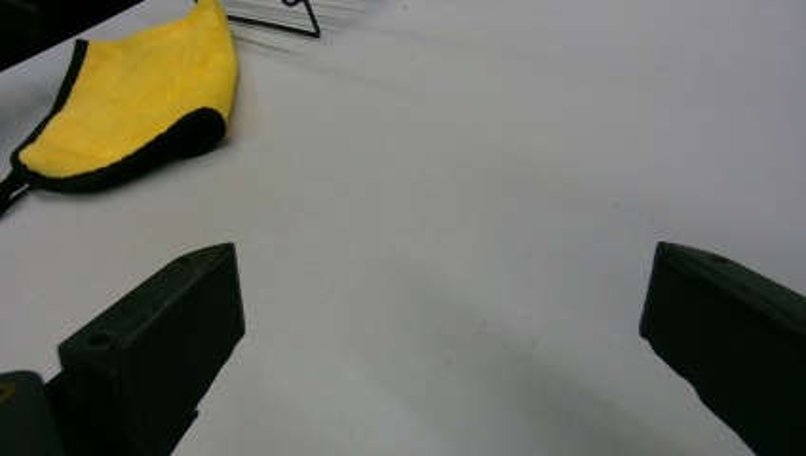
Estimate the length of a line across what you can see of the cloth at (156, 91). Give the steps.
Actual size: about 16.0 cm
Edge pixels: (31, 133), (237, 65)
Size in pixels = sqrt((237 - 31)^2 + (133 - 65)^2) = 217 px
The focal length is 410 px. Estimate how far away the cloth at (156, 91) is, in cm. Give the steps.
Depth = focal length * actual size / size in pixels = 410 * 16.0 / 217 = 30.2 cm
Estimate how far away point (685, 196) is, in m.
0.172
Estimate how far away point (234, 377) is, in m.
0.163
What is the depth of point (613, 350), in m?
0.139
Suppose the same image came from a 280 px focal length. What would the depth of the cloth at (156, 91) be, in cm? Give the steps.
Depth = focal length * actual size / size in pixels = 280 * 16.0 / 217 = 20.6 cm
